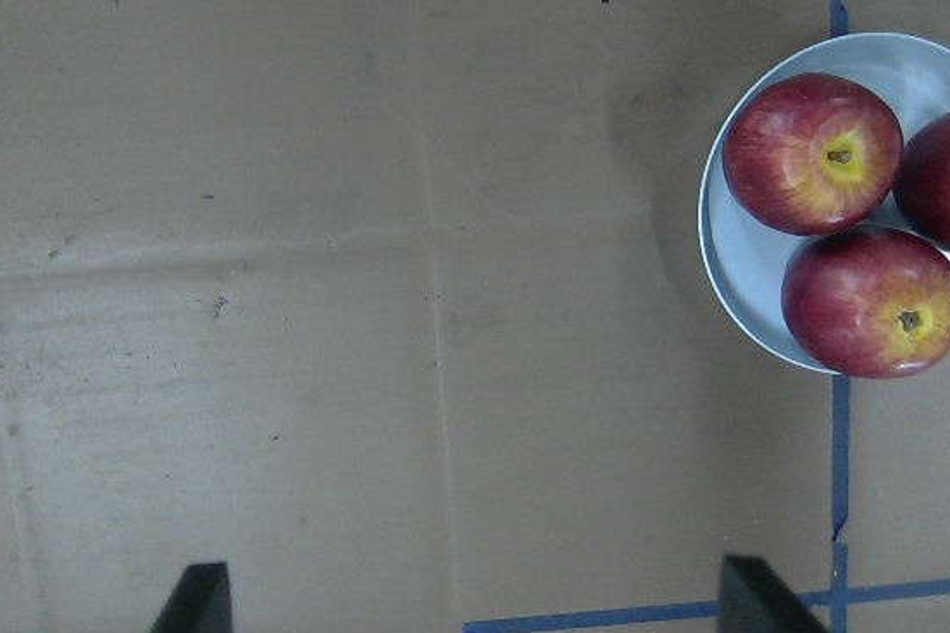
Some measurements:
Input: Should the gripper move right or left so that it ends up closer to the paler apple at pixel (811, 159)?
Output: right
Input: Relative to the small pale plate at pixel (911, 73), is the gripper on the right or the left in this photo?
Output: left
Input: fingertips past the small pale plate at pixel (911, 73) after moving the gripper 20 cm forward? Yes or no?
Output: No
